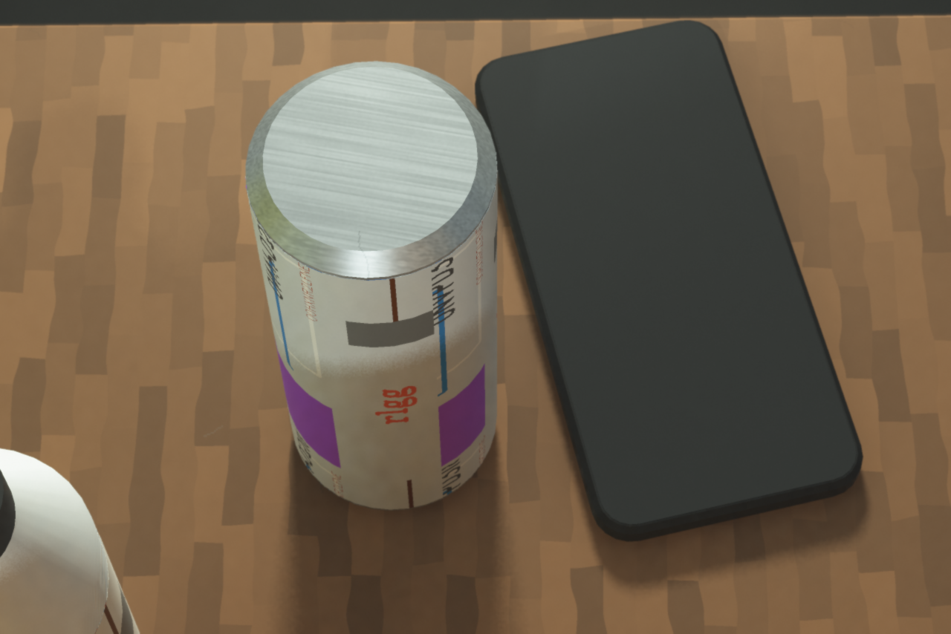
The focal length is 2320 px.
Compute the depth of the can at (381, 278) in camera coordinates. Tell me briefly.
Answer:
The can at (381, 278) appears at a camera distance of 47.7 cm.
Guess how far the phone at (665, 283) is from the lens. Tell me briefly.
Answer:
The phone at (665, 283) has a depth from the camera of 61.3 cm.
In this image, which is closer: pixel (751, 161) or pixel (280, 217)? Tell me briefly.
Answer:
Measured from the camera, the closer of pixel (751, 161) and pixel (280, 217) is pixel (280, 217).
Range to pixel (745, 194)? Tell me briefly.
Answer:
The depth of pixel (745, 194) is 62.5 cm.
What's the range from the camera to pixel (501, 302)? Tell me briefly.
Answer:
From the viewpoint of this photo, pixel (501, 302) is 62.0 cm away.
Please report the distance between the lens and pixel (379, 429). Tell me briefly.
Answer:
The distance from the camera to pixel (379, 429) is 54.3 cm.
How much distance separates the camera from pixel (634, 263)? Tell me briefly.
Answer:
From the lens, pixel (634, 263) is about 61.5 cm away.
